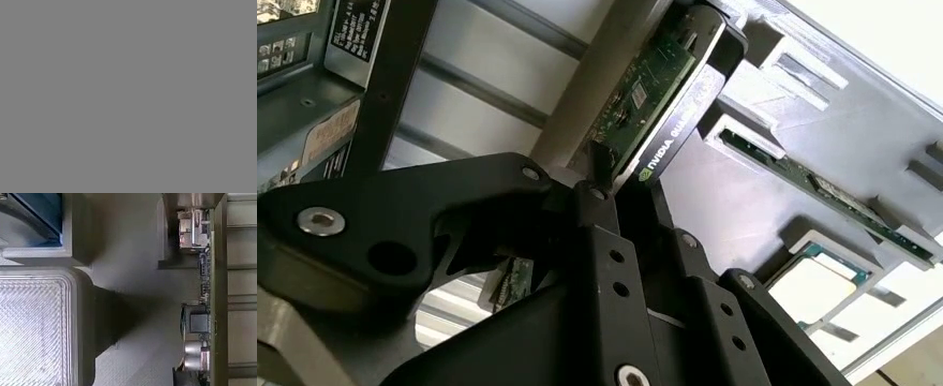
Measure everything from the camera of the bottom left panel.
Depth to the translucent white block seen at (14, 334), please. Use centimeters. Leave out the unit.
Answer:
7.8
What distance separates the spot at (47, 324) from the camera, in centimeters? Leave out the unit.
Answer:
7.8
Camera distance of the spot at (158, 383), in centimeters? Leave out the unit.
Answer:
21.3
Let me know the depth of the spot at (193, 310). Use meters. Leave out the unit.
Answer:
0.154
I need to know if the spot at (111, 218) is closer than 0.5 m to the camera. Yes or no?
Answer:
Yes
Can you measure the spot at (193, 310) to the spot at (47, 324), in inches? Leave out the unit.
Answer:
3.4
